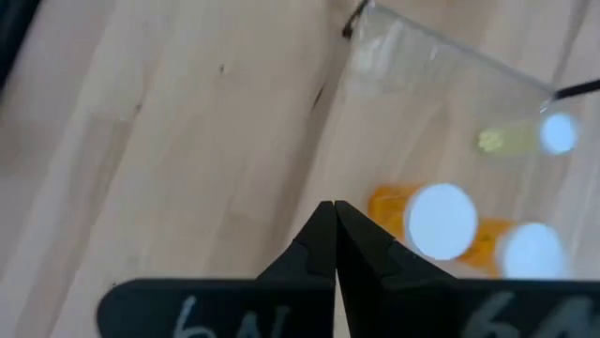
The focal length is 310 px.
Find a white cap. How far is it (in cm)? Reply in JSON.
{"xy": [441, 214], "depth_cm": 17.5}
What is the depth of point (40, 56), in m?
0.235
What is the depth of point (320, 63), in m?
0.279
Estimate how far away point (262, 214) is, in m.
0.265
